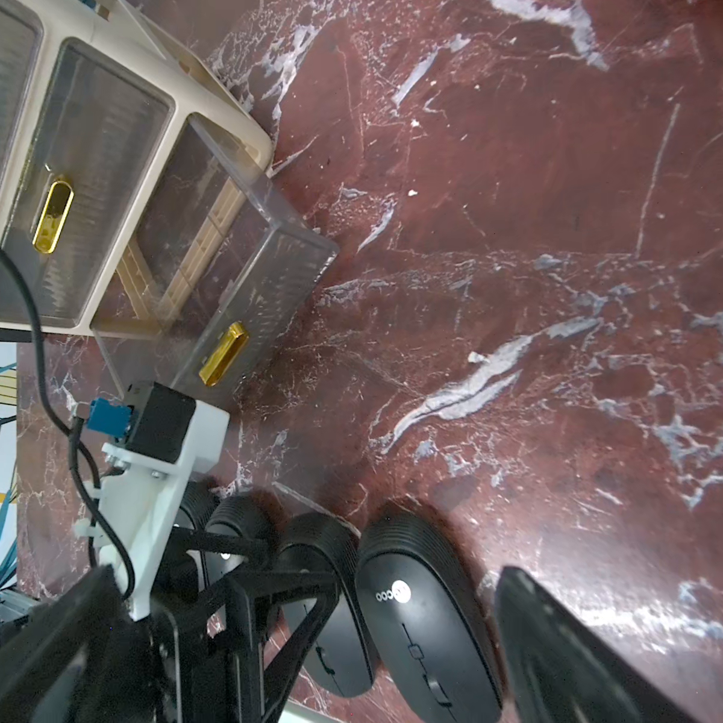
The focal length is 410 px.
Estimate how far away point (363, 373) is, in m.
0.26
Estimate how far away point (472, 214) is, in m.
0.22
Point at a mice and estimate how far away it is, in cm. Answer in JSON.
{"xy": [318, 543], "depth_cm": 24.8}
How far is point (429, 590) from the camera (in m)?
0.20
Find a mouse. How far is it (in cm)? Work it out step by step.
Pixel: (414, 585)
Edges: (374, 642), (478, 605)
Size in pixels = √((478 - 374)² + (642 - 605)²) = 110 px
Actual size ≈ 5.8 cm
Distance from the camera = focal length × actual size / size in pixels = 410 × 5.8 / 110 = 21.6 cm
